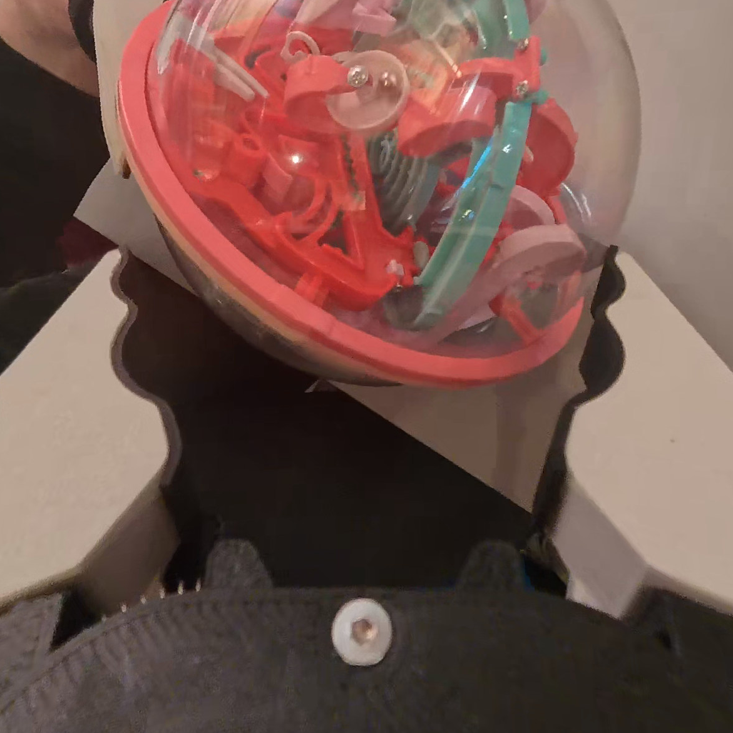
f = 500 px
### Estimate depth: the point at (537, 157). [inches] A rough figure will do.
5 in

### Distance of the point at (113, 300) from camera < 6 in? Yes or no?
yes

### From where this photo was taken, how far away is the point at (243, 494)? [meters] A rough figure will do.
0.30 m

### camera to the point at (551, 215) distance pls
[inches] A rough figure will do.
5 in

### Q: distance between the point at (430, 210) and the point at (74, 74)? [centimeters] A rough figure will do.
27 cm

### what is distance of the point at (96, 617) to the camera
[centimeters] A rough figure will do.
7 cm

